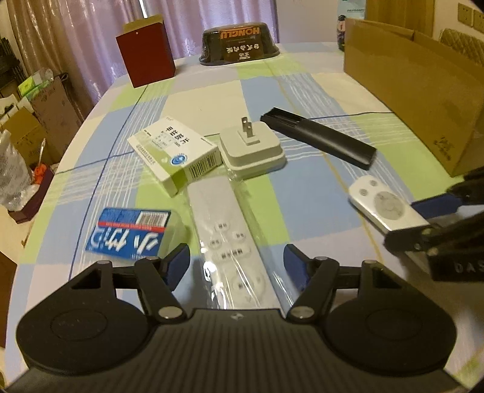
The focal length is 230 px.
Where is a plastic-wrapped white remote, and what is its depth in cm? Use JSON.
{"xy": [234, 267], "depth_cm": 15.3}
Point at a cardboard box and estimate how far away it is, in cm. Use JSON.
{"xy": [143, 44], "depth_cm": 39.3}
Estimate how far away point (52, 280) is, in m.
0.171
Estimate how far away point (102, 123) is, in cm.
38.1
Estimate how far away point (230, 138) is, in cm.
23.5
